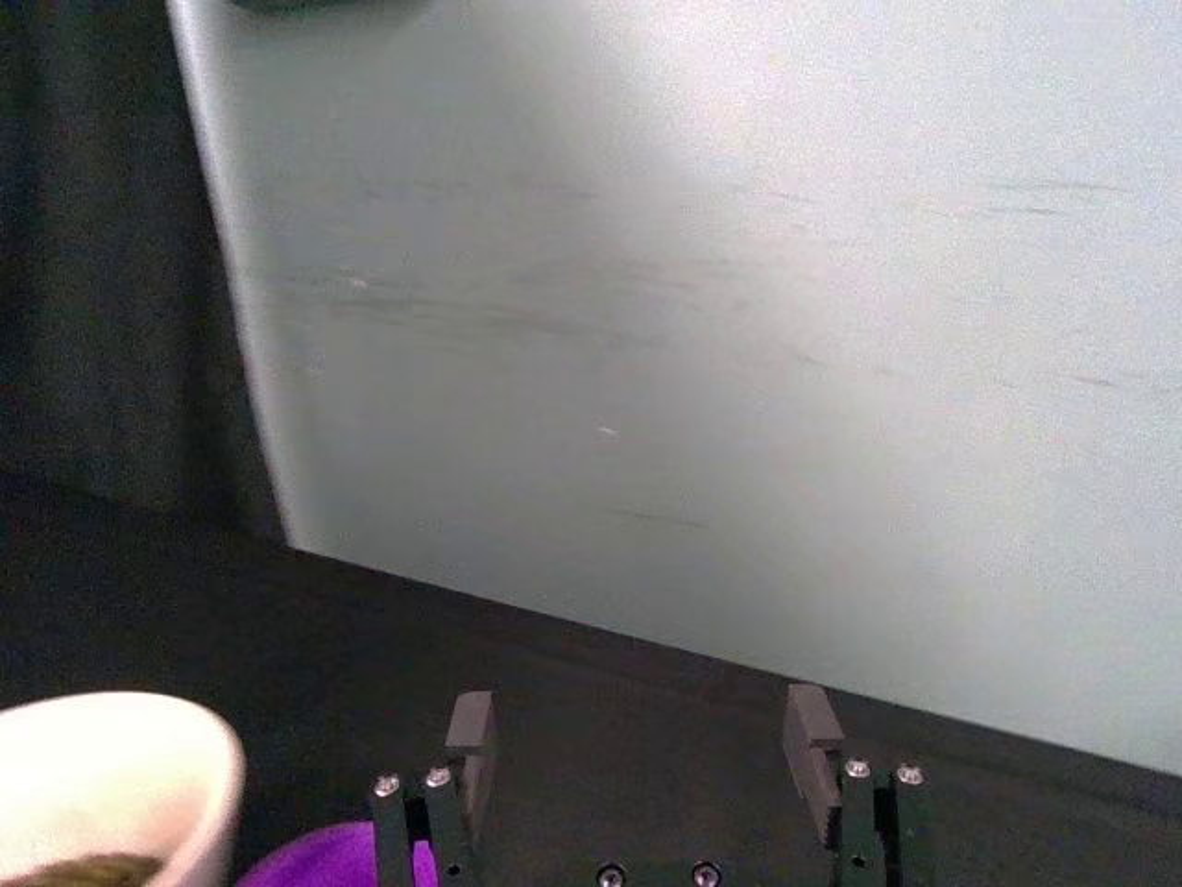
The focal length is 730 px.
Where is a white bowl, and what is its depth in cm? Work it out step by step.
Pixel: (104, 771)
Endpoints: (122, 693), (122, 850)
Size in pixels = 850 - 693 = 157 px
True size ≈ 6.3 cm
Distance from the camera = focal length · true size / size in pixels = 730 · 6.3 / 157 = 29.3 cm
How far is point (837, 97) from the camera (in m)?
0.591
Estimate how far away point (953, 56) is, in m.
0.550
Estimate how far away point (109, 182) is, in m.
0.795
